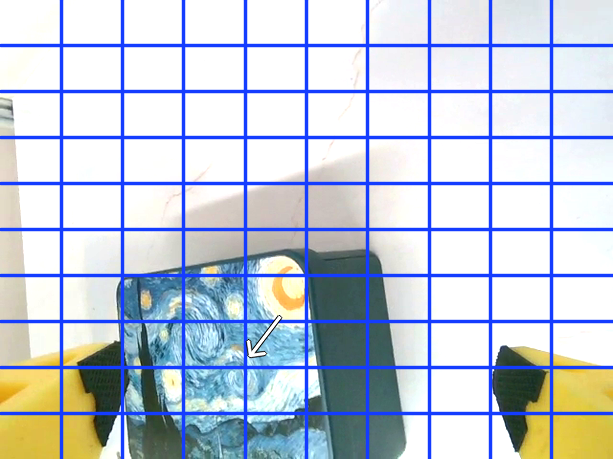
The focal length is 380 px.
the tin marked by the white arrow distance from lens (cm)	19
